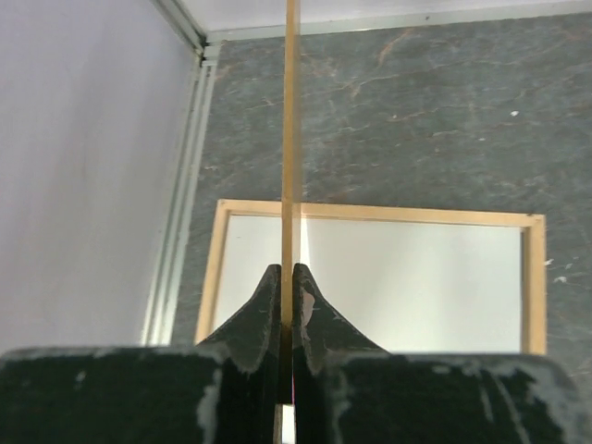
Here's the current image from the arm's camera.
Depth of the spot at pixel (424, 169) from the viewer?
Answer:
55.2cm.
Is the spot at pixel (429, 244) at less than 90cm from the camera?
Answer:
Yes.
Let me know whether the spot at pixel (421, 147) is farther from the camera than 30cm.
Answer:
Yes.
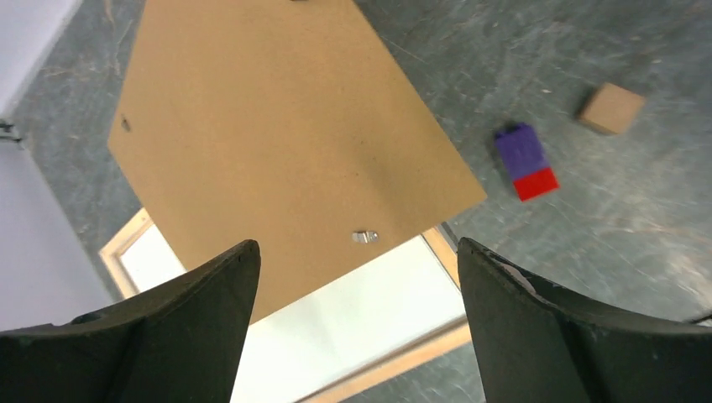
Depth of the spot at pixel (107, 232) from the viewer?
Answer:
54.0cm.
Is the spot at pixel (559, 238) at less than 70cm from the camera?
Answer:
Yes.
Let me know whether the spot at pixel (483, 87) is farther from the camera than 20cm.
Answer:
Yes.
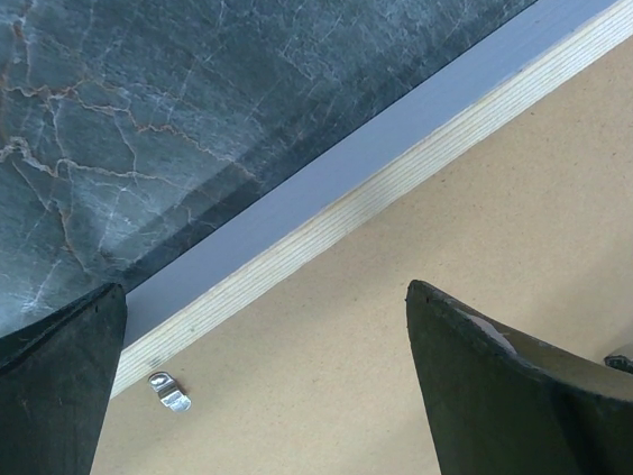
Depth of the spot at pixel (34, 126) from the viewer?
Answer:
11.1cm.
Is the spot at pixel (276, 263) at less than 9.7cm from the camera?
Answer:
No.
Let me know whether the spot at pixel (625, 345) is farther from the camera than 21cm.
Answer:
Yes.
